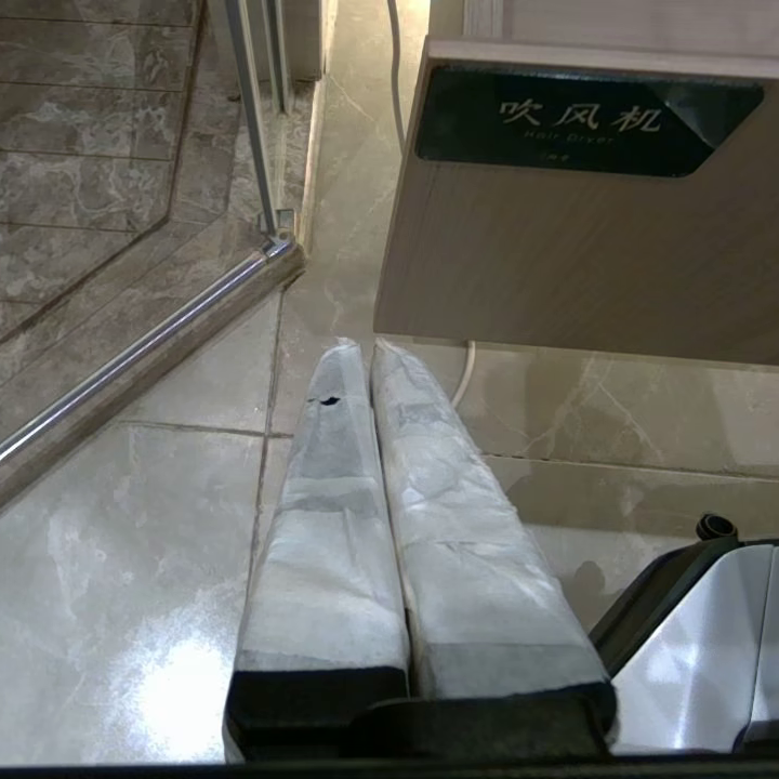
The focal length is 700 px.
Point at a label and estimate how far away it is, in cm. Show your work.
Pixel: (575, 117)
Edge pixels: (421, 112), (731, 132)
Apparent size = √((731 - 421)² + (132 - 112)²) = 311 px
Physical size ≈ 9.9 cm
Distance = focal length × physical size / apparent size = 700 × 9.9 / 311 = 22.3 cm
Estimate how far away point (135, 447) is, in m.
0.64
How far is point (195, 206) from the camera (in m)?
0.69
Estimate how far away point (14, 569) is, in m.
0.61
